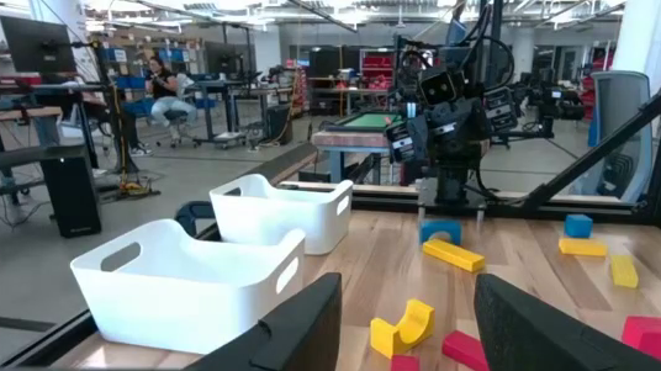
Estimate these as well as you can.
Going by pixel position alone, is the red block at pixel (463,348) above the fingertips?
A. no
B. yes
A. no
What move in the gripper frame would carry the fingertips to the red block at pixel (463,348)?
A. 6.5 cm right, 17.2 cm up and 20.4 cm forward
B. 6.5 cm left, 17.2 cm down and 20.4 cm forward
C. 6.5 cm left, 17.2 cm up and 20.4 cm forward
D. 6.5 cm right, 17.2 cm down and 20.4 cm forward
D. 6.5 cm right, 17.2 cm down and 20.4 cm forward
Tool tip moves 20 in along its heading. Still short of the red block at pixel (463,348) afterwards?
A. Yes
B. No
B. No
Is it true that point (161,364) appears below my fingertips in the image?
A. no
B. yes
B. yes
